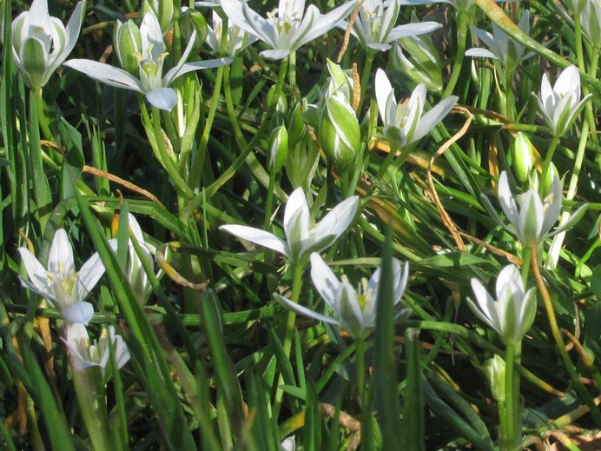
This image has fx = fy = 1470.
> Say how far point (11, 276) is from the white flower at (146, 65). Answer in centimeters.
It's about 7.1 cm.
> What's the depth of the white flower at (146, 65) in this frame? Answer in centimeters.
Approximately 37.6 cm.
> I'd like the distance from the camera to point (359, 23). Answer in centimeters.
I'd say 40.3 cm.
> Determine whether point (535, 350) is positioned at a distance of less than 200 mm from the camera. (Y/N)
N.
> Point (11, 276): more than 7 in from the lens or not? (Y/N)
Y.
